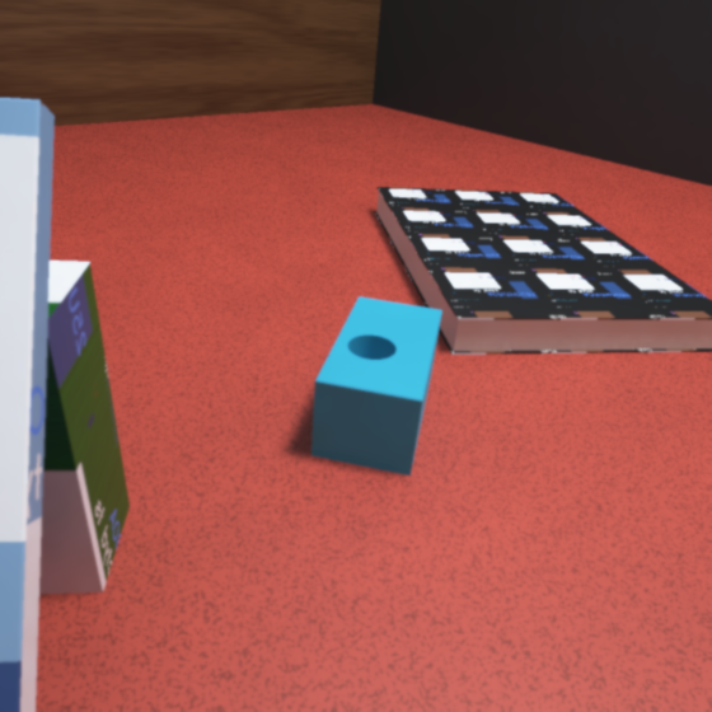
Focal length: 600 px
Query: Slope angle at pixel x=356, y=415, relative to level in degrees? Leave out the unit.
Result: 90
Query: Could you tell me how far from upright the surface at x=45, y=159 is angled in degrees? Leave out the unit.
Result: 0
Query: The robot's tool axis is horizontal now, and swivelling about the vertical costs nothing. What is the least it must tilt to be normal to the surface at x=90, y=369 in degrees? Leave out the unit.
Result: 0
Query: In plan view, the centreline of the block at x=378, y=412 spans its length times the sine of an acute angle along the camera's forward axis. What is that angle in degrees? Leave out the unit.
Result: 78
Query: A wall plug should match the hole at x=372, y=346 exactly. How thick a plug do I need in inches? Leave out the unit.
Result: 0.8
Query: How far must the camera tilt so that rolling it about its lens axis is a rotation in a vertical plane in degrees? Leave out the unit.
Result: 31
